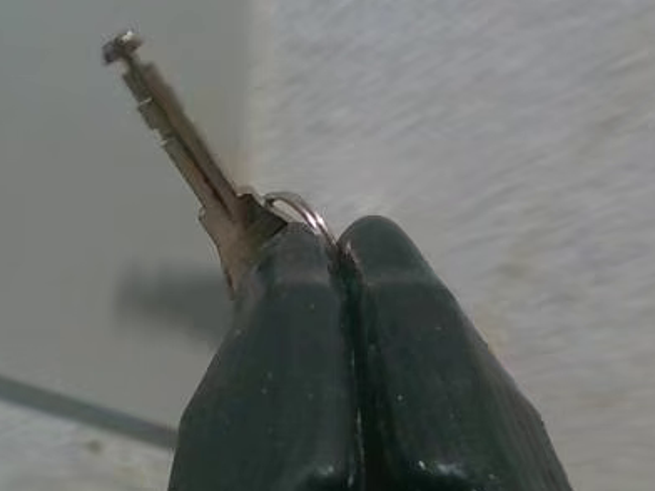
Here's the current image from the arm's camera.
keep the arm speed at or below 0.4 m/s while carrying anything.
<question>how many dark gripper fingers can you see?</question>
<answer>two</answer>
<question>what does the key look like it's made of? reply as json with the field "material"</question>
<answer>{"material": "metal"}</answer>
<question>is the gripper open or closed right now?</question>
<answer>the gripper is closed, with its fingertips pressed together.</answer>
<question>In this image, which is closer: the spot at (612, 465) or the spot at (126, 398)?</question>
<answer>spot at (612, 465)</answer>
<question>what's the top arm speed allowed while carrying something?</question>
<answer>0.4 m/s</answer>
